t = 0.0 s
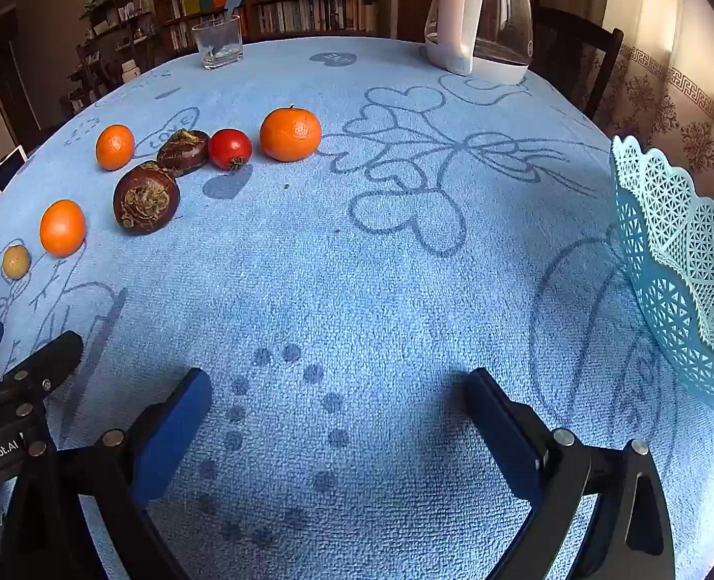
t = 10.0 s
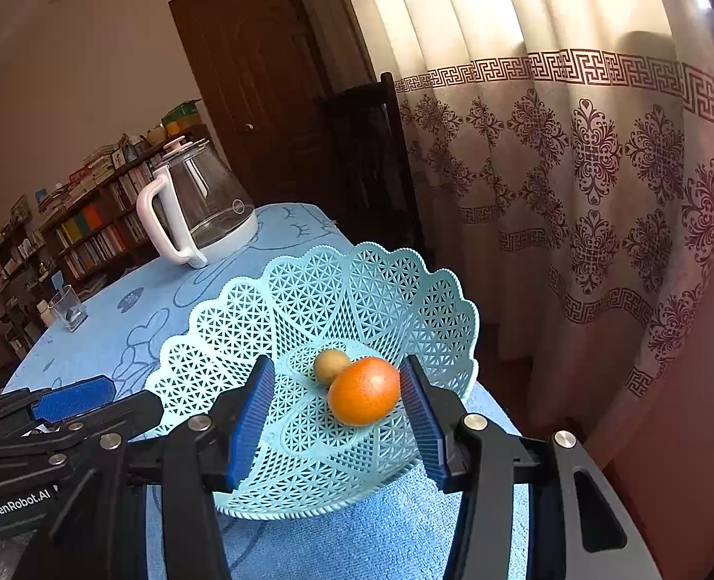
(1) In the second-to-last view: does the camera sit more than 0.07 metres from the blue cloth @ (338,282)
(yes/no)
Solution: yes
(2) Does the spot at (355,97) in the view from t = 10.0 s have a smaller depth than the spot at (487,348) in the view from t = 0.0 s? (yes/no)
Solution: no
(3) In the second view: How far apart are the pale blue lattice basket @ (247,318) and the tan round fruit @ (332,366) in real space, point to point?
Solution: 0.103 metres
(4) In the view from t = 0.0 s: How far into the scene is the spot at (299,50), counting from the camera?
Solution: 0.355 metres
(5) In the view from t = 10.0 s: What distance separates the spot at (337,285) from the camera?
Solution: 0.264 metres
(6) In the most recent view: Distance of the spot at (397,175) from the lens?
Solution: 1.252 metres
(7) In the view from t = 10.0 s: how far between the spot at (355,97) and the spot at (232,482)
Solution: 1.249 metres
